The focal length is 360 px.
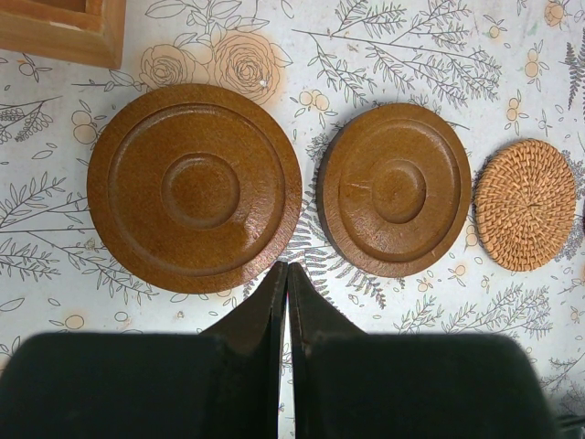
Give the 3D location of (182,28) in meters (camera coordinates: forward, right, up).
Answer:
(0.183, -0.058, 0.101)

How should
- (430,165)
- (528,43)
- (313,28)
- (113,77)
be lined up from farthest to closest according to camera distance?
(528,43)
(430,165)
(313,28)
(113,77)

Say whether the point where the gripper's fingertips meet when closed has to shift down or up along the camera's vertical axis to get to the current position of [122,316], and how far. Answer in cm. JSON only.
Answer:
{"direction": "down", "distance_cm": 3.1}

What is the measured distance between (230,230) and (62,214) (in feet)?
0.275

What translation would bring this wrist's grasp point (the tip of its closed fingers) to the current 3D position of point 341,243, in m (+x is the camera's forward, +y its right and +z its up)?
(0.065, 0.032, 0.007)

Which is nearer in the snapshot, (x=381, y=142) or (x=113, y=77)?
(x=113, y=77)

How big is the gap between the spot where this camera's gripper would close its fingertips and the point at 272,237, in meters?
0.052

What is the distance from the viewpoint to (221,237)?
19.2 cm

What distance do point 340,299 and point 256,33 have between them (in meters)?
0.166

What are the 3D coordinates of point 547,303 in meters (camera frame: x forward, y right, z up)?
(0.292, 0.211, -0.066)

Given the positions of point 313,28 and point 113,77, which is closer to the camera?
point 113,77

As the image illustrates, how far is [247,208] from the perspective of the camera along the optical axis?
19.5 centimetres

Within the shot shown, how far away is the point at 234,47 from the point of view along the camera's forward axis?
19.2 centimetres

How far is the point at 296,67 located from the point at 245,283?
129mm

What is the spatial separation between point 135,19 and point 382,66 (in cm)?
14.1

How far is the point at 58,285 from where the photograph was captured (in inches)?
7.06

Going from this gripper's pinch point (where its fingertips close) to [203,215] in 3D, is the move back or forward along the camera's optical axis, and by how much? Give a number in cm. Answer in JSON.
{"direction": "forward", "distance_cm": 4.1}

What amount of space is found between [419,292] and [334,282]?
0.067 m

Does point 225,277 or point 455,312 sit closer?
point 225,277

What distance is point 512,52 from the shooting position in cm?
25.0

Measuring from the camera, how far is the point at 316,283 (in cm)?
22.4

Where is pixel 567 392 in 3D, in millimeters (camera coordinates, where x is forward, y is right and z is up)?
(314, 243, -151)

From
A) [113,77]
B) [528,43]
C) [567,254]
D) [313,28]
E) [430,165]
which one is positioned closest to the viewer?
[113,77]

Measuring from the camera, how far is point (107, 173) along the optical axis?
0.170 meters

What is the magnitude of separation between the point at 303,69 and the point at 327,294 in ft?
0.450

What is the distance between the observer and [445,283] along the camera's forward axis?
0.841ft

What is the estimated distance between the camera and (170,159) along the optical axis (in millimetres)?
181
